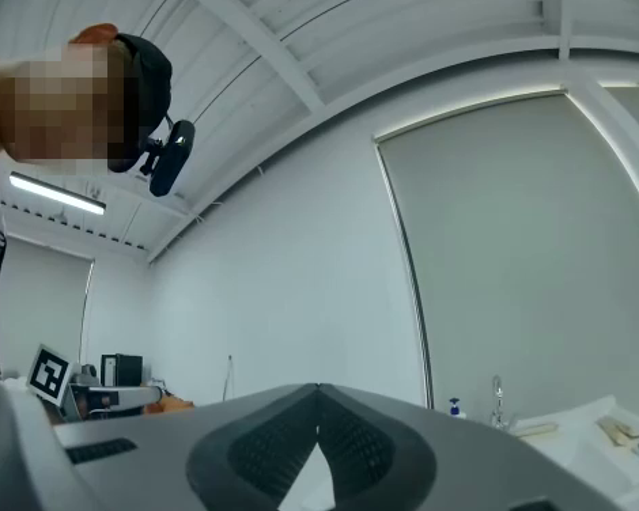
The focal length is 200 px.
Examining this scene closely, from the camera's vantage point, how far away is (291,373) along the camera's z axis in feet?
3.215

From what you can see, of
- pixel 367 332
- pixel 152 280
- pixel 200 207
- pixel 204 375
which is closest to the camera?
pixel 367 332

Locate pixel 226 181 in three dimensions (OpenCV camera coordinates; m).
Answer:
(-0.829, -0.680, 1.743)

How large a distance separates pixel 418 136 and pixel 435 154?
195 millimetres

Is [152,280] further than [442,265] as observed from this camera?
Yes

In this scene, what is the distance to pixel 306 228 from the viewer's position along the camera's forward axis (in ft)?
4.042

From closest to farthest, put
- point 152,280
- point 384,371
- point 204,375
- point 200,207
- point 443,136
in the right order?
point 384,371 < point 443,136 < point 204,375 < point 200,207 < point 152,280

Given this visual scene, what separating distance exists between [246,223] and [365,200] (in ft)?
3.209

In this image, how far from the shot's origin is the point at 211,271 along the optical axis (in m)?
1.728

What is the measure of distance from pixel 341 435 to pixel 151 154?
0.520 metres

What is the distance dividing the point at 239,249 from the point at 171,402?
58.35 inches

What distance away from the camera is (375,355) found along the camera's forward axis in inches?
31.08

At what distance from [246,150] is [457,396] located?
217.5cm

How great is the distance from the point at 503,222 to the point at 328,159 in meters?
1.074

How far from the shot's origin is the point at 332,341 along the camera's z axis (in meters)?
0.918

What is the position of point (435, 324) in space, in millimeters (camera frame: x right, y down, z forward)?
(535, 303, 824)

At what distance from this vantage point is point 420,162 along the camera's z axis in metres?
1.103

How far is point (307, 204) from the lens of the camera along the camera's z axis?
1.292 meters

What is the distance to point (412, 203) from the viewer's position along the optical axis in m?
1.065

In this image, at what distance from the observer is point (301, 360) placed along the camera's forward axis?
3.194ft

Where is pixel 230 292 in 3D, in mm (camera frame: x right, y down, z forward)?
(-681, 273, 1474)

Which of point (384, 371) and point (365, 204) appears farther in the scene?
point (365, 204)

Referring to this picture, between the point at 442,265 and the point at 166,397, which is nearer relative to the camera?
the point at 442,265
